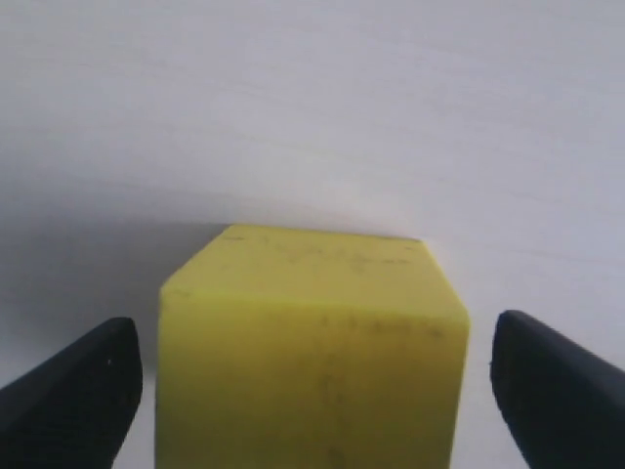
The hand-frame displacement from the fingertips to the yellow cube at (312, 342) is 0.1 cm left, 1.6 cm up and 1.9 cm back.
